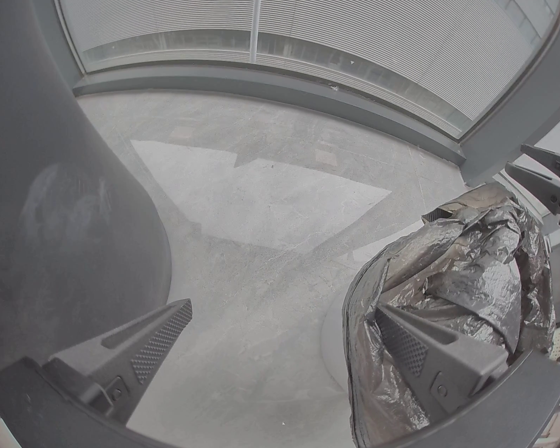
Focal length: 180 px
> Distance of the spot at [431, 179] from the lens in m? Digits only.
0.400
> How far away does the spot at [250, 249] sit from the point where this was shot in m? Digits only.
0.271
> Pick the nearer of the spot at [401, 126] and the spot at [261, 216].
spot at [261, 216]
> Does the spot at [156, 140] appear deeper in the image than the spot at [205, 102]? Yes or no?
no
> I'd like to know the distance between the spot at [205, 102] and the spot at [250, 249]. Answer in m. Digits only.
0.367
